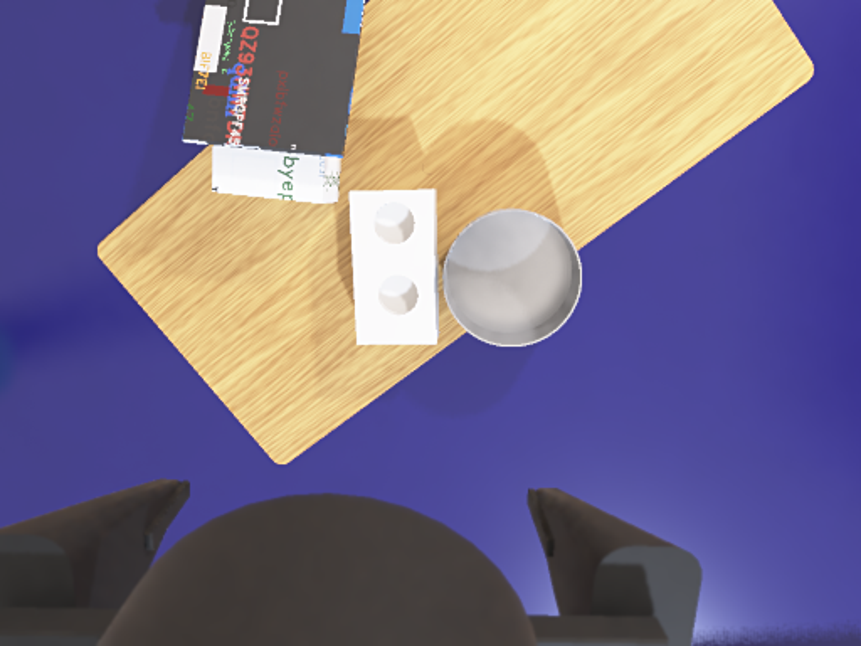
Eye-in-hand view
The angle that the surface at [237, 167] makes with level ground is 0 degrees.
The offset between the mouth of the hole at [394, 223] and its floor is 0.008 m.
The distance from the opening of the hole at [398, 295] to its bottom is 0.008 m.
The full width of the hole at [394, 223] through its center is 0.025 m.
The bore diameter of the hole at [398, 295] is 0.025 m.
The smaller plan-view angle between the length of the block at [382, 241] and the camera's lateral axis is 89 degrees.
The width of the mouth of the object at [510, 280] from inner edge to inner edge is 0.081 m.
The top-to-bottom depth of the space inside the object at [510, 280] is 0.030 m.
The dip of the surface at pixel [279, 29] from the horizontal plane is 19 degrees.
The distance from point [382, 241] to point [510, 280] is 0.087 m.
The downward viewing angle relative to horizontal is 77 degrees.
